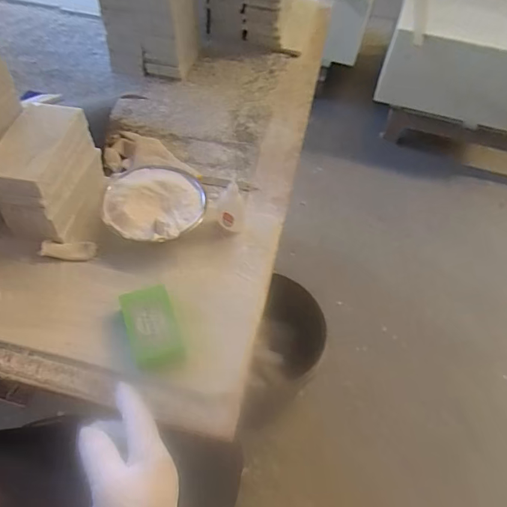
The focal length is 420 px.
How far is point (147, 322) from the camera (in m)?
0.487
